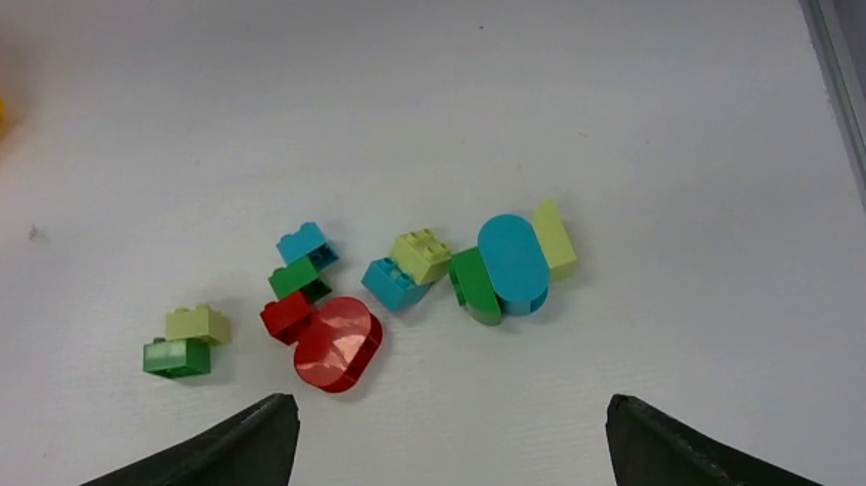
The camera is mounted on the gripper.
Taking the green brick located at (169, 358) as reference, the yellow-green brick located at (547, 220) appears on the right side in the photo.
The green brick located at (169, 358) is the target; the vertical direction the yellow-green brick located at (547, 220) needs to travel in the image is down.
